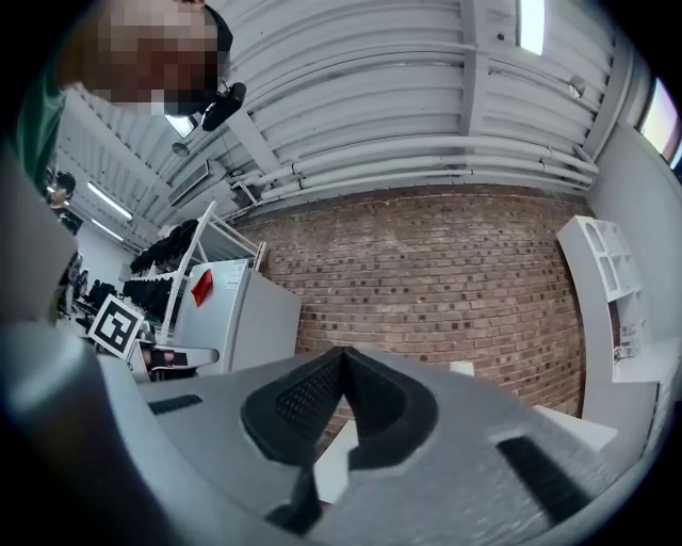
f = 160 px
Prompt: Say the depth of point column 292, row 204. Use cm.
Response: 168.7 cm.

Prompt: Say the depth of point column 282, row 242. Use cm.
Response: 147.2 cm.

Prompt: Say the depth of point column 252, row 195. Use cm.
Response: 152.7 cm.

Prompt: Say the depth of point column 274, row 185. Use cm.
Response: 155.0 cm.

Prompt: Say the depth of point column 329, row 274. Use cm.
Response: 118.3 cm.

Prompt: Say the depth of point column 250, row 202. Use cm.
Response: 164.8 cm.

